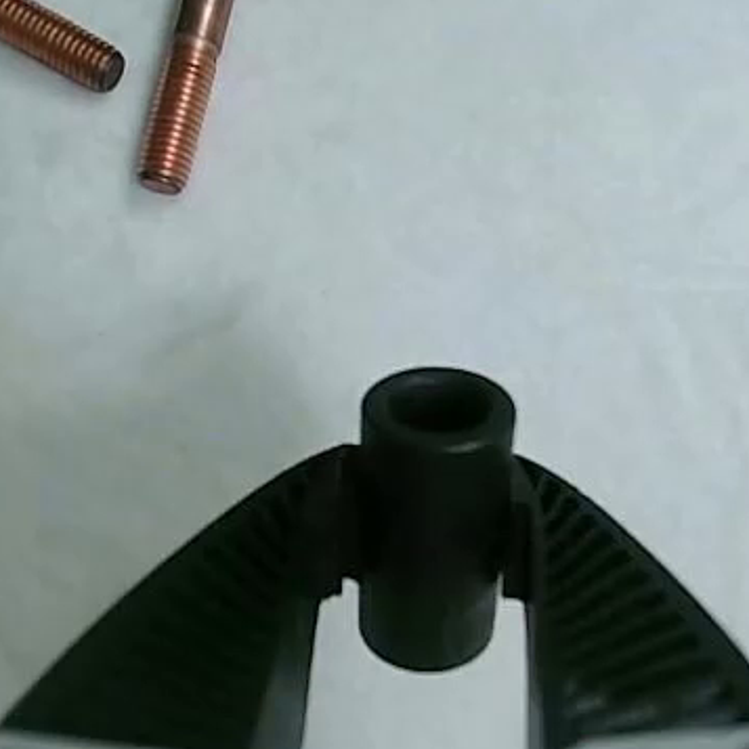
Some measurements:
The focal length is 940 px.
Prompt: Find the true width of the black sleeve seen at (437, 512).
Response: ~20 mm

